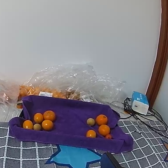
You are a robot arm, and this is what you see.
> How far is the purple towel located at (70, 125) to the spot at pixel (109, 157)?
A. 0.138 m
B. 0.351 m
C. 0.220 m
B.
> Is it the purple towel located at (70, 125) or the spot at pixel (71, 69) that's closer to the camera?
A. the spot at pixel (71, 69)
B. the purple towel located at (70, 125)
B.
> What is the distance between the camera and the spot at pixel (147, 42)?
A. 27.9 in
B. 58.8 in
A.
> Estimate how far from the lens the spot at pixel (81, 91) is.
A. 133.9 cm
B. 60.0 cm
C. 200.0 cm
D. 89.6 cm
B.
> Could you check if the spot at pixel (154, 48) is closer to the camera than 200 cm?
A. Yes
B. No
A.
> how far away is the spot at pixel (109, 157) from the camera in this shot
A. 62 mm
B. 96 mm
B.
